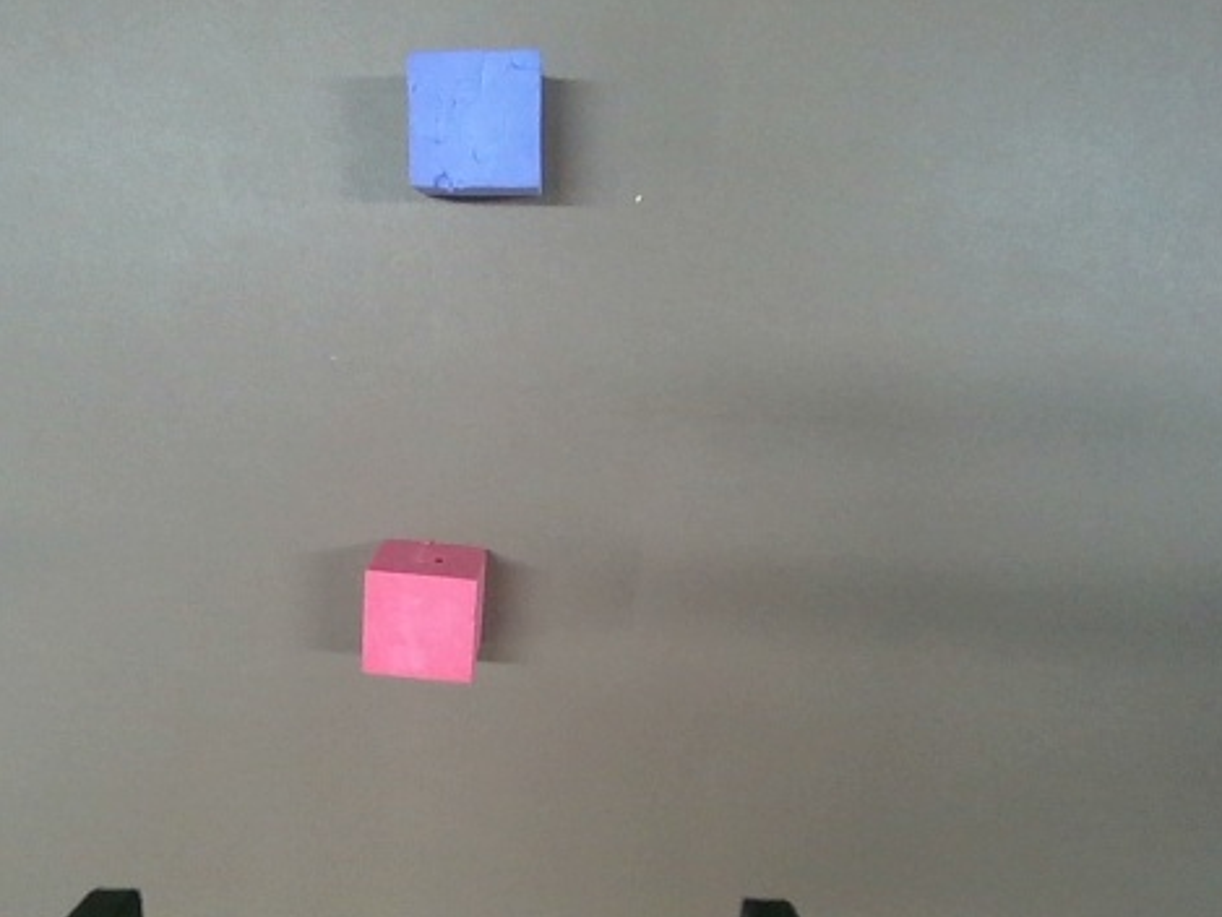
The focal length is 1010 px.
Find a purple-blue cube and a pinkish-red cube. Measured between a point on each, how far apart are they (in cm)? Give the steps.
Purple-blue cube: pixel (478, 100), depth ≈ 46.1 cm
Pinkish-red cube: pixel (426, 587), depth ≈ 53.0 cm
Gap across the image ≈ 22.6 cm
Depth gap = 53.0 - 46.1 = 6.9 cm
Total distance = sqrt(gap across the image^2 + depth gap^2) = sqrt(22.6^2 + 6.9^2) = 23.6 cm
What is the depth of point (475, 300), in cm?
54.3
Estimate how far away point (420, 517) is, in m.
0.580
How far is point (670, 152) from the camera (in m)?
0.517
